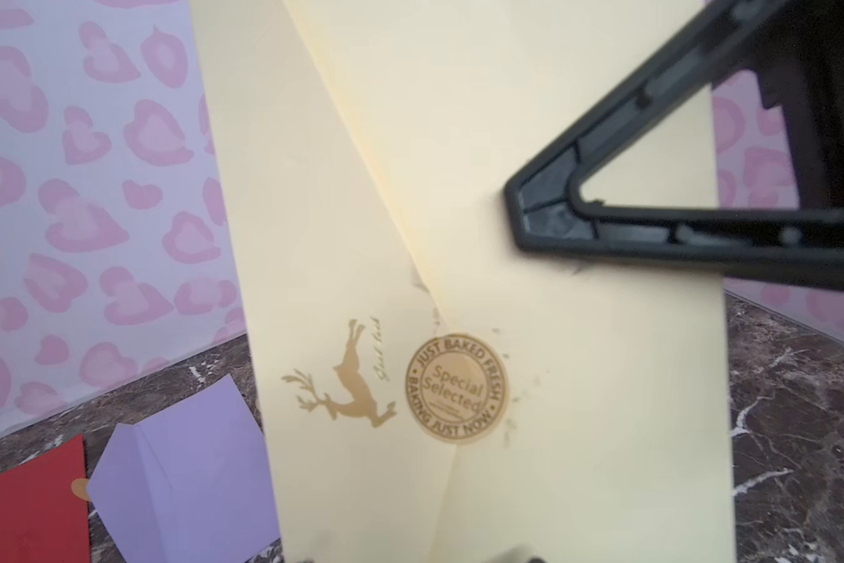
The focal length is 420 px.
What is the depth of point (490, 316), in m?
0.10
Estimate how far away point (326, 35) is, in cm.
10.2
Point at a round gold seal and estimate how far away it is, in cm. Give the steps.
Location: (457, 392)
Edge pixels: (408, 401), (506, 375)
Span in the image = sqrt((506 - 408)**2 + (401 - 375)**2) = 101 px
Real span ~ 2.3 cm
Depth = focal length * real span / span in the image = 420 * 2.3 / 101 = 9.6 cm
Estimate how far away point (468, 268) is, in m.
0.10
